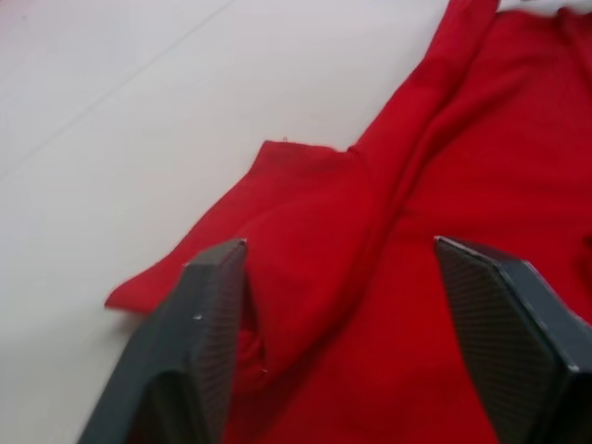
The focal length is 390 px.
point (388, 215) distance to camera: 158 mm
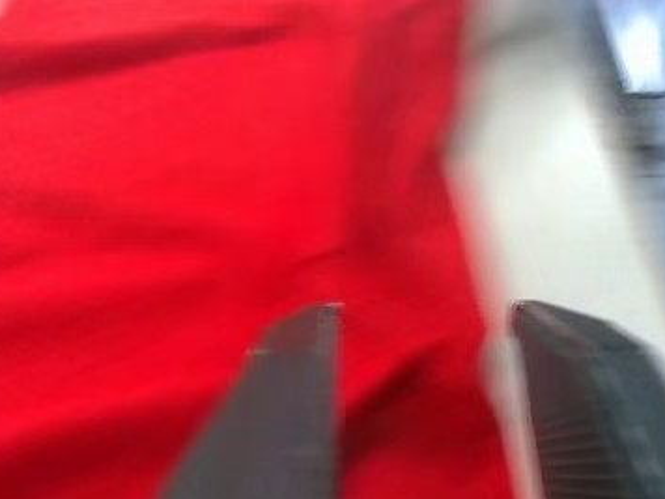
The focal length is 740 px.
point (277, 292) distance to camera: 217 mm
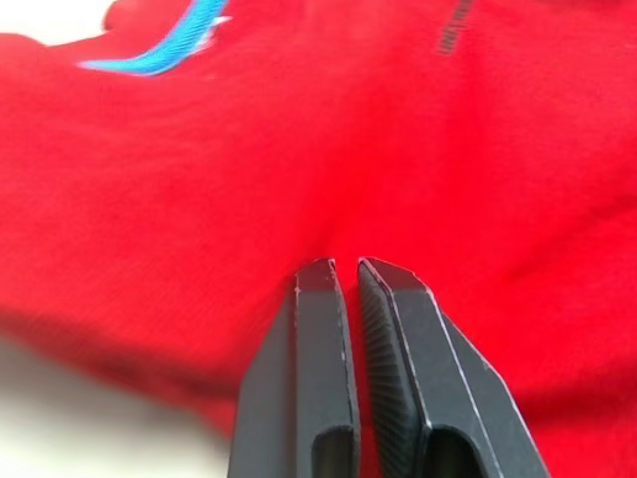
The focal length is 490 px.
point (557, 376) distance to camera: 81 mm
